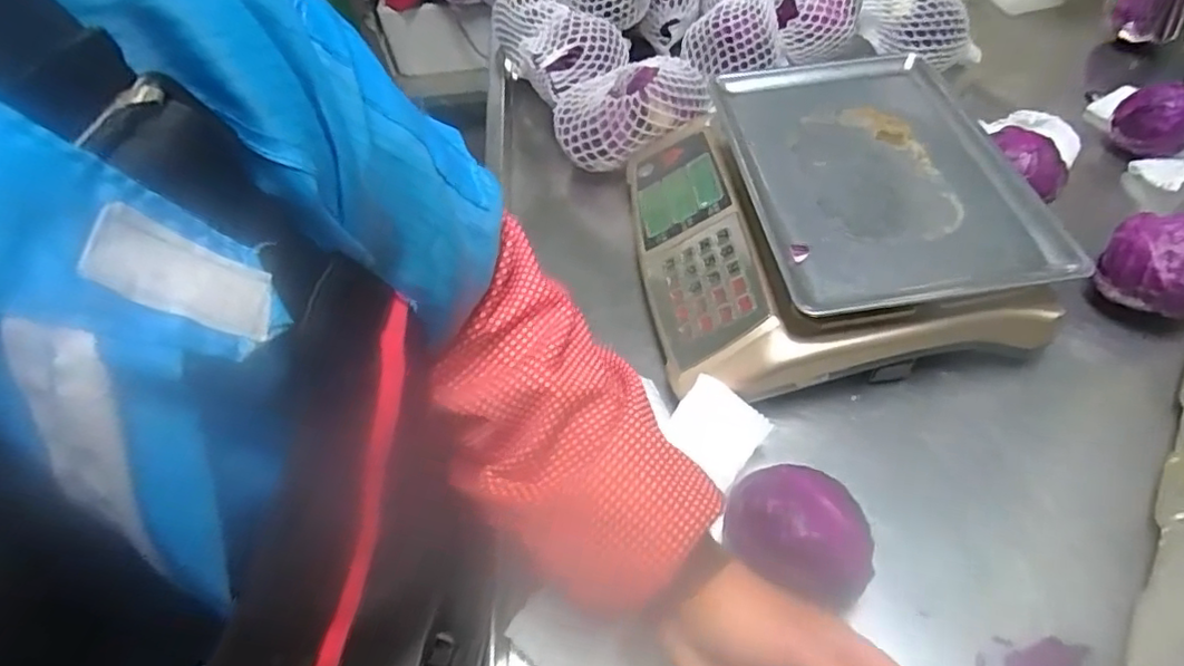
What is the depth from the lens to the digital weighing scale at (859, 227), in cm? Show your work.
Edges: (656, 333), (1089, 256)
Real size parallel to the image plane ≈ 43.5 cm
Size in the image = sqrt((1089 - 656)^2 + (333 - 256)^2) = 440 px
Focal length ≈ 650 px
Distance = focal length * real size / size in the image = 650 * 43.5 / 440 = 64.3 cm
